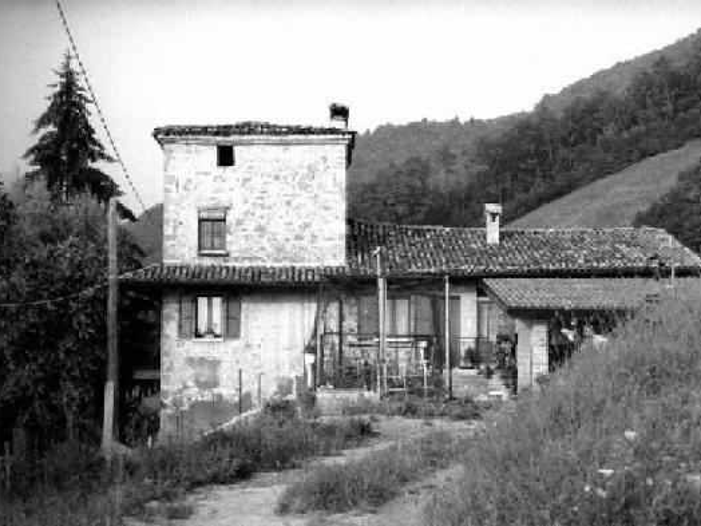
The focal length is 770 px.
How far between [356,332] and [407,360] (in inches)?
75.6

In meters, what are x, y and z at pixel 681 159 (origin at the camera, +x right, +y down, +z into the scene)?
(25.92, -8.06, 59.86)

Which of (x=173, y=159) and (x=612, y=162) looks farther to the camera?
(x=612, y=162)

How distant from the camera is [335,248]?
70.7 feet

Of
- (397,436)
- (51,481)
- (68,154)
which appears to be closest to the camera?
(51,481)

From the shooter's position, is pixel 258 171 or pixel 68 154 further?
pixel 68 154

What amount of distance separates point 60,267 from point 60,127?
10.4 metres

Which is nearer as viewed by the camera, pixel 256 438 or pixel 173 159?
pixel 256 438

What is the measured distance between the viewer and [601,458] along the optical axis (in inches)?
271

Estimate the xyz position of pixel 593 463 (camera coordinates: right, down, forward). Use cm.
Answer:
(215, 178, 678)

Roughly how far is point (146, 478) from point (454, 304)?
41.8 feet

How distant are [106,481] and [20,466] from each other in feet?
7.36

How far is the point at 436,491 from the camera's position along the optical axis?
812cm

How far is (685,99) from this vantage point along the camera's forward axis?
247 feet

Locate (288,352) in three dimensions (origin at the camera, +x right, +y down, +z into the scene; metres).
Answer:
(-1.68, 2.42, 20.66)

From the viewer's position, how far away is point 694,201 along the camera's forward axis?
43.8 m

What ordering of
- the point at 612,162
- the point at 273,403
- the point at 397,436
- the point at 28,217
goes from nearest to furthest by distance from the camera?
1. the point at 397,436
2. the point at 273,403
3. the point at 28,217
4. the point at 612,162

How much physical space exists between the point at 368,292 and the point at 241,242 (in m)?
3.85

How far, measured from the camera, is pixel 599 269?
68.6 feet

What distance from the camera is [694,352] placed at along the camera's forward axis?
855 cm

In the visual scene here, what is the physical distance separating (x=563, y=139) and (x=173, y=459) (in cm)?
7409

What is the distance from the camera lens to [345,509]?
26.8ft

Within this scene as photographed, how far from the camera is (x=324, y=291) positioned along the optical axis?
2058 centimetres
